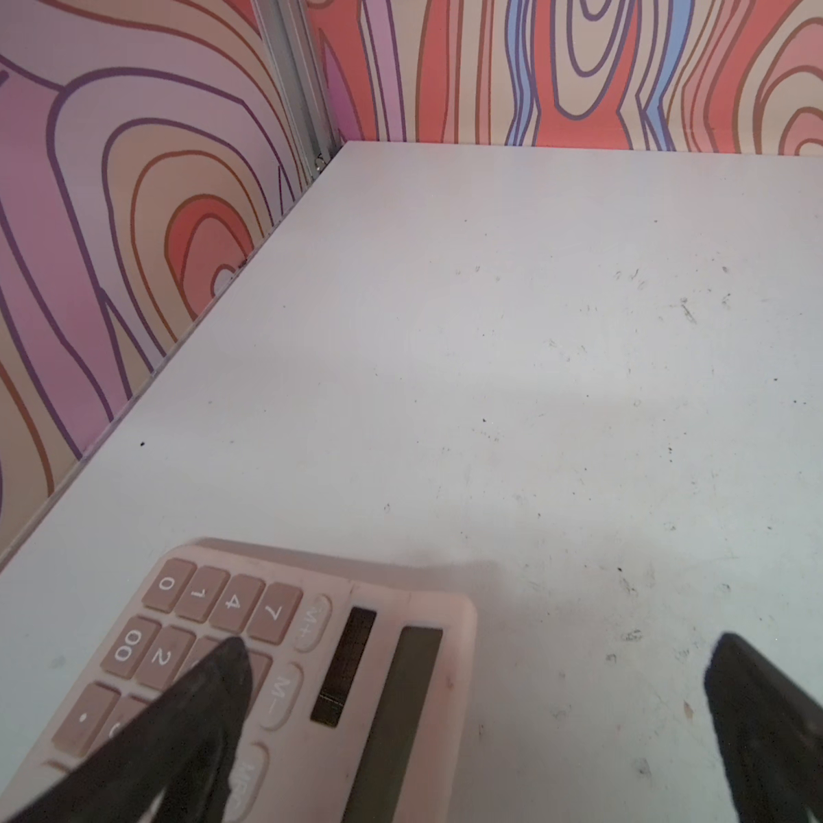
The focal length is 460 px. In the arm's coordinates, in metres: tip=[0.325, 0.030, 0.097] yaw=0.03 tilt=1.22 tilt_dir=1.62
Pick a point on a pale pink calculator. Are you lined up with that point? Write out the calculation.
Pale pink calculator: pixel (419, 619)
Going straight down, the gripper lands at: (483, 751)
Gap right in the image: about -0.019 m
Gap up in the image: about 0.029 m
Image right, in the arm's axes = (cos(yaw), sin(yaw)) = (cos(0.03), sin(0.03)) = (1.000, 0.030)
Image up, in the arm's axes = (-sin(yaw), cos(yaw)) = (-0.030, 1.000)
Move = gap right * image right + gap up * image up = -0.019 * (1.000, 0.030) + 0.029 * (-0.030, 1.000) = (-0.020, 0.028) m
New position = tip + move = (0.325, 0.030) + (-0.020, 0.028) = (0.305, 0.058) m
Length of the move = sqrt((-0.020)^2 + 0.028^2) = 0.034 m
Lined up (within 0.02 m)? 0.034 >= 0.02, so no
